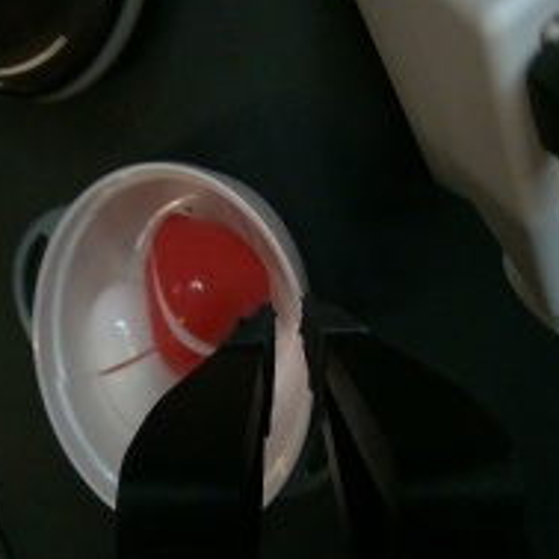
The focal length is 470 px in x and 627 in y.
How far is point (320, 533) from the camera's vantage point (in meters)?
0.218

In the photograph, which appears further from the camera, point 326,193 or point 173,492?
point 326,193

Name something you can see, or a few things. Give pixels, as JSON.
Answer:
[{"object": "white bowl", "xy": [107, 291]}]

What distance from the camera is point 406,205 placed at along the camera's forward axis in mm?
186

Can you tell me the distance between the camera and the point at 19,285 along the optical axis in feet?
0.730

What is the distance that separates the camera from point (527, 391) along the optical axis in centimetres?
18.8

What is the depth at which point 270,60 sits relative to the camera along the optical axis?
187 mm

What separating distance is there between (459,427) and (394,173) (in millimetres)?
120

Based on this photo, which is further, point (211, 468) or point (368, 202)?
point (368, 202)

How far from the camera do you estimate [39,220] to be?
21.6 cm

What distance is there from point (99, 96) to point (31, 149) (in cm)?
4.0

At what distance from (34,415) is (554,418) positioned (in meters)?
0.241

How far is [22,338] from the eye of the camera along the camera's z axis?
8.99 inches

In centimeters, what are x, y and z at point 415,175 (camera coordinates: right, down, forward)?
(5.4, -3.1, 18.4)

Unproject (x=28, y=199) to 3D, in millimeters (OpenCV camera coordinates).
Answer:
(-120, -28, 216)

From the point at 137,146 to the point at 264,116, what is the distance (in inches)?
2.27

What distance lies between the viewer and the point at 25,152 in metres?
0.212

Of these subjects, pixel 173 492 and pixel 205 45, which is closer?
pixel 173 492
